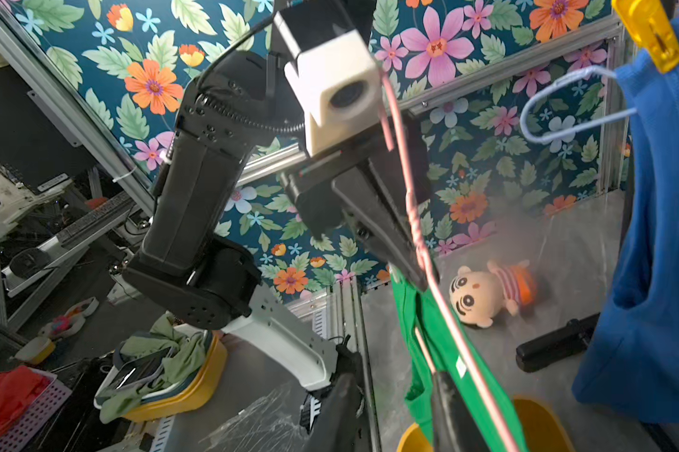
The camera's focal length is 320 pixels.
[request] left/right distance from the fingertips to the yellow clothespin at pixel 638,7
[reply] right 0.133 meters
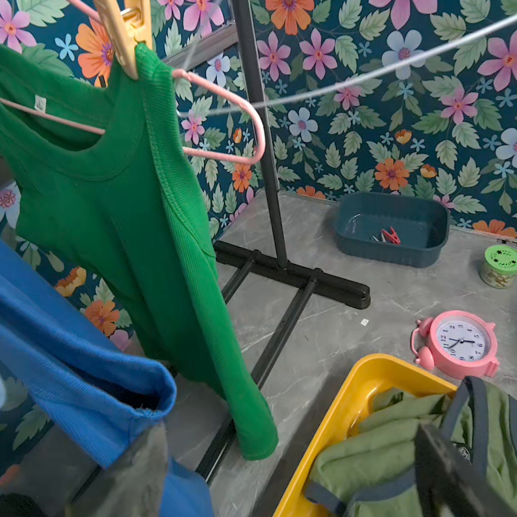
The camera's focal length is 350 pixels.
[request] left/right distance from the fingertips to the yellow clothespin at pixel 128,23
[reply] left 0.089 meters
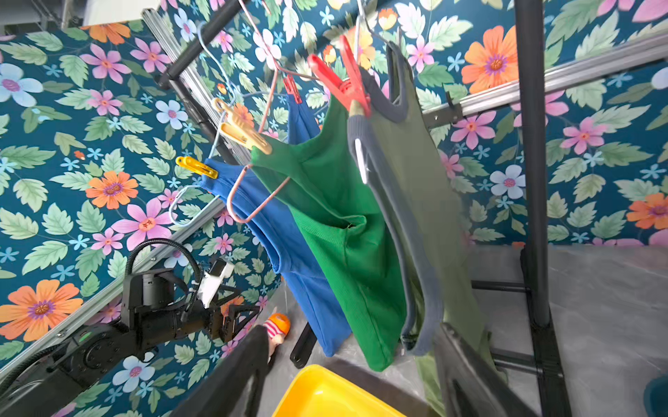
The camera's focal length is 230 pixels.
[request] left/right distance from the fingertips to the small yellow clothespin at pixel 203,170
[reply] left 0.215 meters
